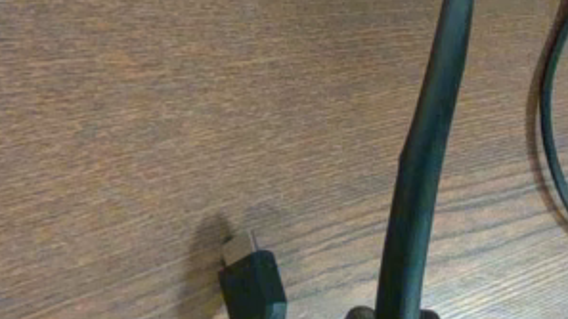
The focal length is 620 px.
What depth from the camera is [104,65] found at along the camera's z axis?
0.772 feet

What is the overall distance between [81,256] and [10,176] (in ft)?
0.114

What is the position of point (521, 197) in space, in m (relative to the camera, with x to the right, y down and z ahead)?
(0.119, 0.020, 0.298)

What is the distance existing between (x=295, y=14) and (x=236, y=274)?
0.108 m

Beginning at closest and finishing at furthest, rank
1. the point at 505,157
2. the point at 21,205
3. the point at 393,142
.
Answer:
the point at 21,205
the point at 393,142
the point at 505,157

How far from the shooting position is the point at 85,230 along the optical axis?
0.750 feet

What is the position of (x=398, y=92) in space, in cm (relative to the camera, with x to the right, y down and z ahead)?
(5.2, -3.0, 27.8)

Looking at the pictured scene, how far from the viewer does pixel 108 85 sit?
0.772 ft

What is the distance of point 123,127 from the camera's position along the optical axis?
236 mm

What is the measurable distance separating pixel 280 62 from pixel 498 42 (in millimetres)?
119

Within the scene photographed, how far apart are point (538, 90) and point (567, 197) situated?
5.8 cm

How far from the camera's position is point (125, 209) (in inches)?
9.20

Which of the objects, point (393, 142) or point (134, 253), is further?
point (393, 142)

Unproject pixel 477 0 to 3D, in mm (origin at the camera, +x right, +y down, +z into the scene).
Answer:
(97, -80, 299)

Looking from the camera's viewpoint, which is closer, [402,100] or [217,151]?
[217,151]

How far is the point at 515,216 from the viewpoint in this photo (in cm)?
29.5

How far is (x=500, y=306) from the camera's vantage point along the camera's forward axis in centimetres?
28.7

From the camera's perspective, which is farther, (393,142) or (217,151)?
(393,142)

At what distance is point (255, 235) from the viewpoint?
24.9 cm

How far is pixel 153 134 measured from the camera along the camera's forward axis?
23.9cm

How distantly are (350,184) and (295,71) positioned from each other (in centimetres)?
5.3

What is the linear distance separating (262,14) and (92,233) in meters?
0.105

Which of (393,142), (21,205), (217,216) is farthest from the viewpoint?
(393,142)
